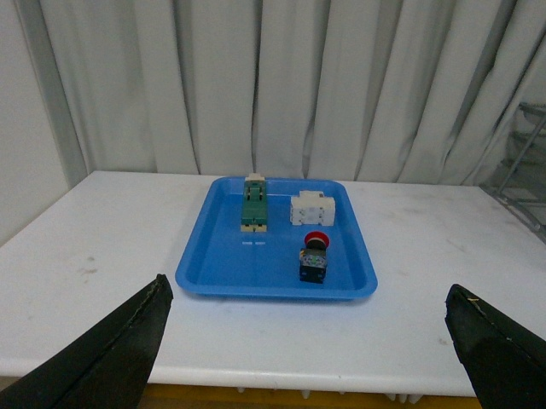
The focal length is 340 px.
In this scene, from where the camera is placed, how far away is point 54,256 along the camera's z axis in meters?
0.520

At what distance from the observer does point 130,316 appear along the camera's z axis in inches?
3.11

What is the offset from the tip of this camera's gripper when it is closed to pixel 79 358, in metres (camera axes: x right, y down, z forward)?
(-0.047, 0.008, -0.035)

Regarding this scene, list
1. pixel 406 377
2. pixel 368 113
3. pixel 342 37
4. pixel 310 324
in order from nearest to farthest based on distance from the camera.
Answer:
pixel 406 377
pixel 310 324
pixel 342 37
pixel 368 113

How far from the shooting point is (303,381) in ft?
1.180

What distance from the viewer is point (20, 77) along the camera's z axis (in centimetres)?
56.4

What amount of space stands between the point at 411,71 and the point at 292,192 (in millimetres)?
317

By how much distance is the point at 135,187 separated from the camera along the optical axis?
0.717 meters

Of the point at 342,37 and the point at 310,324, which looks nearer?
the point at 310,324

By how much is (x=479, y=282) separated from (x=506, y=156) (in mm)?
356

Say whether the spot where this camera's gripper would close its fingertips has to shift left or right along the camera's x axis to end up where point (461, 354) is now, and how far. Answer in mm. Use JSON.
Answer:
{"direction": "right", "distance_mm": 43}

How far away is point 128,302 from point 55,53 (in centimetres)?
73.1

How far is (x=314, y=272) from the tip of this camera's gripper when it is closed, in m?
0.373

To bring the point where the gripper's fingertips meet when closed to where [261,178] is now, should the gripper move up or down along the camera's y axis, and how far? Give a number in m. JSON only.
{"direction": "up", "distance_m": 0.081}

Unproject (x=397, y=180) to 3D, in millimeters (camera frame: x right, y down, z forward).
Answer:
(279, -66, 763)

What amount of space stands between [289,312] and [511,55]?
58.5cm

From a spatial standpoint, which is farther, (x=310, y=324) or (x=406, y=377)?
(x=310, y=324)

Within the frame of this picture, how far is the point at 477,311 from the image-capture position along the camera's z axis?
0.282 feet

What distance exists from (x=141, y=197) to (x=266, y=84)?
0.331 metres

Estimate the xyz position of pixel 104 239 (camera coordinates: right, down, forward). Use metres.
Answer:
(-0.278, 0.049, 0.560)

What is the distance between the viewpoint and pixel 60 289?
46.1 centimetres

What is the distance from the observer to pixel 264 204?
1.964 ft

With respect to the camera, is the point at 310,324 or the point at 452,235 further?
the point at 452,235

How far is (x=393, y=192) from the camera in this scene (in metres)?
0.728

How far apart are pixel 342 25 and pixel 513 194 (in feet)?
1.577

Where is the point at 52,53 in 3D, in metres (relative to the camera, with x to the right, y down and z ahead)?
(-0.413, -0.293, 0.632)

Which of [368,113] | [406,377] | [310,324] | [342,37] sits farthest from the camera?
[368,113]
